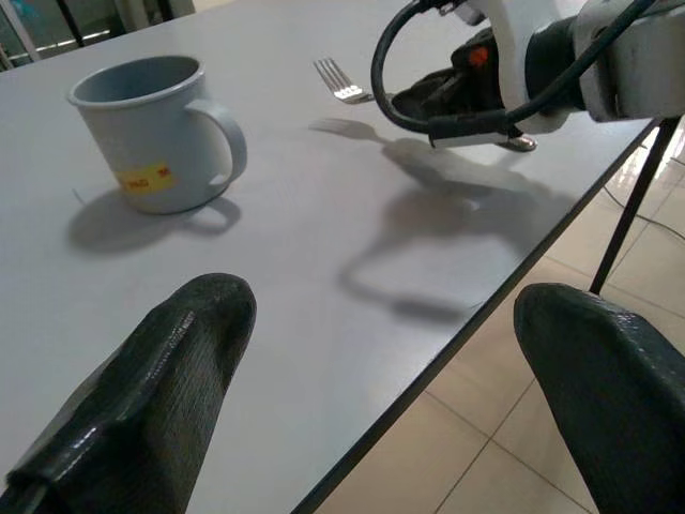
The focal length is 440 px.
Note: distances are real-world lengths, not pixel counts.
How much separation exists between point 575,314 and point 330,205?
0.691 feet

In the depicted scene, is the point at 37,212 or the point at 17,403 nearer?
the point at 17,403

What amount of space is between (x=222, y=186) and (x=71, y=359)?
5.12 inches

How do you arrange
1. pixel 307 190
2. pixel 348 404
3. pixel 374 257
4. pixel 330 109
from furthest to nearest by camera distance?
pixel 330 109 → pixel 307 190 → pixel 374 257 → pixel 348 404

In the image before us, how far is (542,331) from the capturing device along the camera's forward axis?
90mm

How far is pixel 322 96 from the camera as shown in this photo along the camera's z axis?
392 mm

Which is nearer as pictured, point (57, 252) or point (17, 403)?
point (17, 403)

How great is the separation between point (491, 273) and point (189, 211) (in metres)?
0.191

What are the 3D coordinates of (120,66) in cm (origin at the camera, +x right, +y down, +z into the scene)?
(-14.5, -12.3, 27.8)

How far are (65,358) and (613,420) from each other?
224mm

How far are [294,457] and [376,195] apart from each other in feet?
0.555

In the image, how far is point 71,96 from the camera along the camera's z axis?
24.1cm

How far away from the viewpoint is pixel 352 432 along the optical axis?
173 millimetres

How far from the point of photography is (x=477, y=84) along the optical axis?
0.254 meters

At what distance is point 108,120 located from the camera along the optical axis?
0.234 metres

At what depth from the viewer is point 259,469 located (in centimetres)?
16.4

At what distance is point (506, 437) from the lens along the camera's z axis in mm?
846

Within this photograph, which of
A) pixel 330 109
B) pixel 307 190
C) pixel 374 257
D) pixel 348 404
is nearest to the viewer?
pixel 348 404

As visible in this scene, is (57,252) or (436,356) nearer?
(436,356)

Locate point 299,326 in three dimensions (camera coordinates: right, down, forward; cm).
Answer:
(-2.2, 3.3, 21.1)

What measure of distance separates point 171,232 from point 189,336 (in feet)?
0.716

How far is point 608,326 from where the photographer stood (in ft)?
0.235

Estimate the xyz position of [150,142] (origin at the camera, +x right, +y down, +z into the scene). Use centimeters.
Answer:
(-10.9, -6.5, 24.3)
